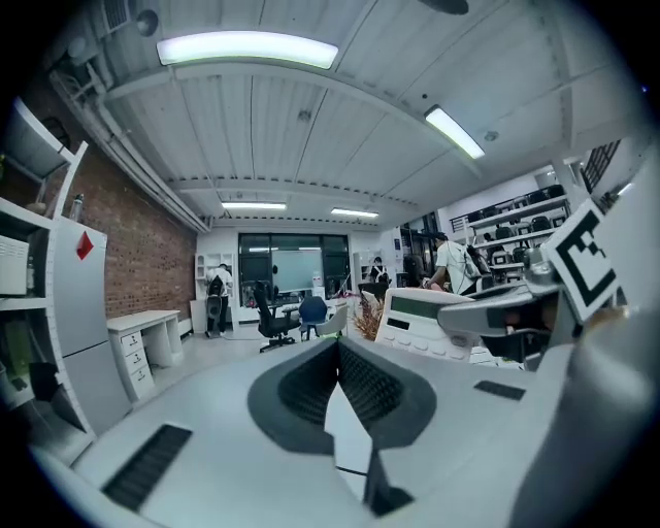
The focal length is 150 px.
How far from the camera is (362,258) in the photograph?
4773 mm

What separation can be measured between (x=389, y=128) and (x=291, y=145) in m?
1.322

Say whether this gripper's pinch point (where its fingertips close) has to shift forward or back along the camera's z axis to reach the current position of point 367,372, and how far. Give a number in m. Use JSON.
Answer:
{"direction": "back", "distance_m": 0.035}

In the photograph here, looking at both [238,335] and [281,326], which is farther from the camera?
[238,335]

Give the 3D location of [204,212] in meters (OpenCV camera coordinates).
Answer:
(-3.263, -1.225, 3.140)

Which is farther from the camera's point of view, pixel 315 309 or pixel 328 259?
pixel 328 259

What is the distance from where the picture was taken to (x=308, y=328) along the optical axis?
2.005 meters

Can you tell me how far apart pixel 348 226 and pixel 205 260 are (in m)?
4.305

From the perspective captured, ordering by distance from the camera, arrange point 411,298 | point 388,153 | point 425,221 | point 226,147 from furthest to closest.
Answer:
1. point 425,221
2. point 388,153
3. point 226,147
4. point 411,298

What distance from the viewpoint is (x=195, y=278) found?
3.111m

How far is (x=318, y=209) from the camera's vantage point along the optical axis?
12.974 feet

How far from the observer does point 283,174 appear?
240.7 cm

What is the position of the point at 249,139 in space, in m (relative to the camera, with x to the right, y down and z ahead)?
(-1.103, -1.574, 1.546)

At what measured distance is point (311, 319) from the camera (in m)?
2.369

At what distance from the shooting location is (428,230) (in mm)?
5269

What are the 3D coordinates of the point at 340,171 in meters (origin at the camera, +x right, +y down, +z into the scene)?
(0.107, -1.574, 2.491)

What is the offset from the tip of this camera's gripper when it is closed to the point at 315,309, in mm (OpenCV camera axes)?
(-325, 730, 2328)

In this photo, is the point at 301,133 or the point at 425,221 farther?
the point at 425,221

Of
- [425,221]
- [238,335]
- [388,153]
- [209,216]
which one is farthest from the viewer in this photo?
[425,221]

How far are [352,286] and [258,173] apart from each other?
13.347 feet

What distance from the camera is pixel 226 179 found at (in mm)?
2188

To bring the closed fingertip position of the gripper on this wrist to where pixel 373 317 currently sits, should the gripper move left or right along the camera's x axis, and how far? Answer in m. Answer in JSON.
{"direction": "right", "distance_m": 0.102}

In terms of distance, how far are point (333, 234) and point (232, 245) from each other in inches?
121.97

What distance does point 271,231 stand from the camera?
435.4cm

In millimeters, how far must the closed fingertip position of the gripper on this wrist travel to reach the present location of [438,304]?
124

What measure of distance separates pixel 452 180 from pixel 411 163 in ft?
3.983

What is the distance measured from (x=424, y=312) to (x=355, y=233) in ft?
16.209
